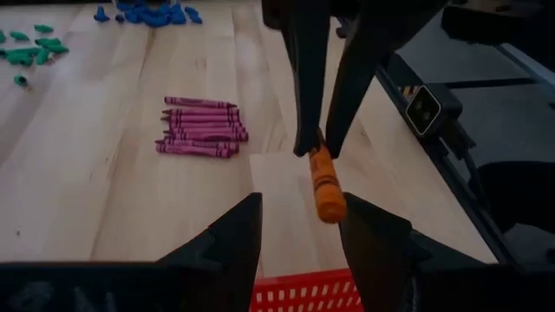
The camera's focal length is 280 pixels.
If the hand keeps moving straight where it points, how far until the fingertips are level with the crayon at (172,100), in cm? approx. 26.0 cm
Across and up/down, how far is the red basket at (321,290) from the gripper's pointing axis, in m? 0.017 m to the right, 0.088 m down
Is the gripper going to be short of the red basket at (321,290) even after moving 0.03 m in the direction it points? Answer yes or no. yes
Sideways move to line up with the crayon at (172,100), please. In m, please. 0.146 m to the left
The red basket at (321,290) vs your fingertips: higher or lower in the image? lower
